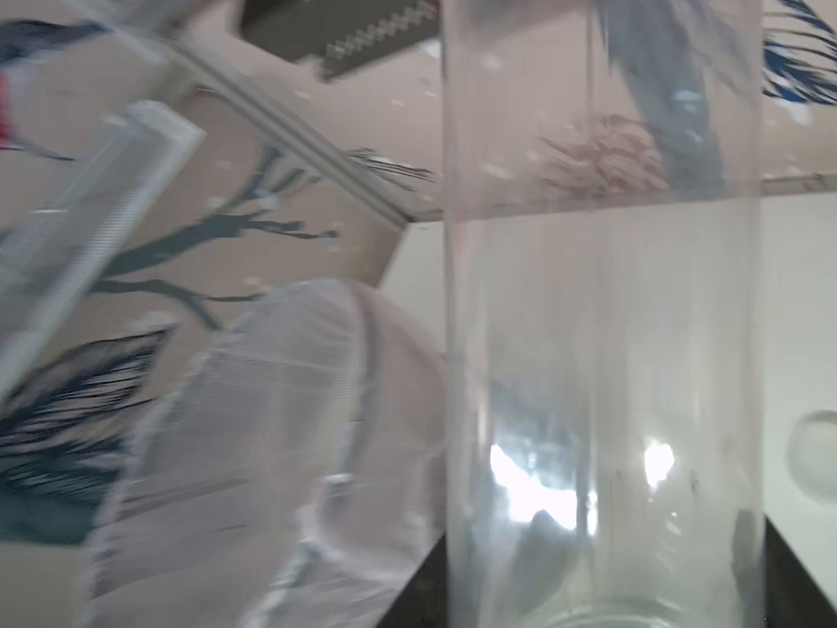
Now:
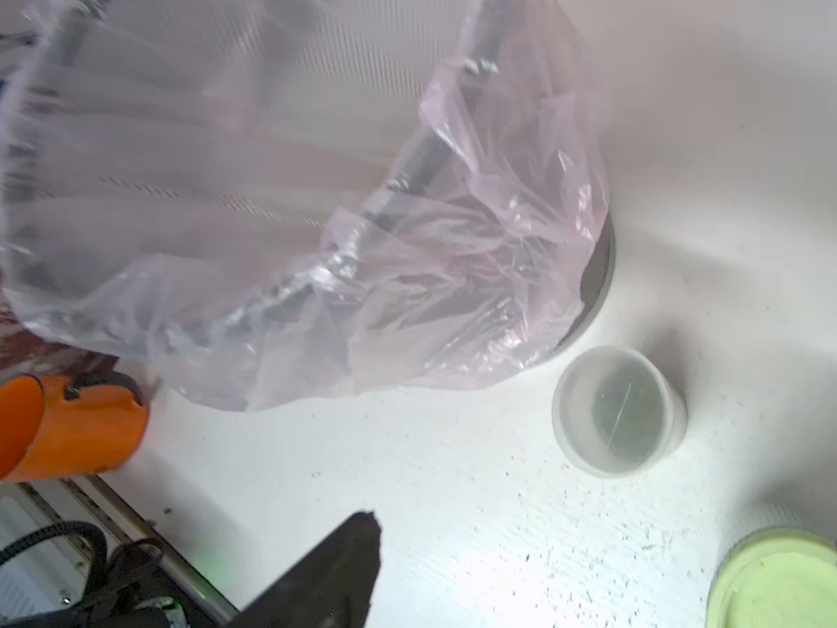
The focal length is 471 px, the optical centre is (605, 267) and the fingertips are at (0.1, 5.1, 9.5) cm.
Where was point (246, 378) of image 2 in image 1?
out of view
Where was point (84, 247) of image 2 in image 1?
[132, 626]
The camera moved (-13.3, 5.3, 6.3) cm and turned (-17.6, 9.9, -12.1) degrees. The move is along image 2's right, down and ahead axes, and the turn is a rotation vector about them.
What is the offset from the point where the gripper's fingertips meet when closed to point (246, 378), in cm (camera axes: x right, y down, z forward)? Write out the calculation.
Match in image 1: out of view, so can't triangulate
Estimated depth ≈ 15.7 cm
Right of the camera ≈ -12.1 cm
Down from the camera ≈ 3.5 cm
From the fingertips = (right, down, depth) − fingertips = (-12.1, 3.5, 15.7) − (0.1, 5.1, 9.5) = (-12.2, -1.6, 6.2) cm
Between the fingers? no
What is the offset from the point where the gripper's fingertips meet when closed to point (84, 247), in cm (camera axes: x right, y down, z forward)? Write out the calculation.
Match in image 1: (132, 626)
Lens distortion: small, but non-square pixels can throw off triangulation
Estimated depth ≈ 18.7 cm
Right of the camera = (x − centre x) × depth ÷ focal length = (84 − 605) × 18.7 ÷ 471 = -20.7 cm
Down from the camera = (y − centre y) × depth ÷ focal length = (247 − 267) × 18.7 ÷ 471 = -0.8 cm
From the fingertips = (right, down, depth) − fingertips = (-20.7, -0.8, 18.7) − (0.1, 5.1, 9.5) = (-20.8, -5.9, 9.2) cm
Between the fingers? no
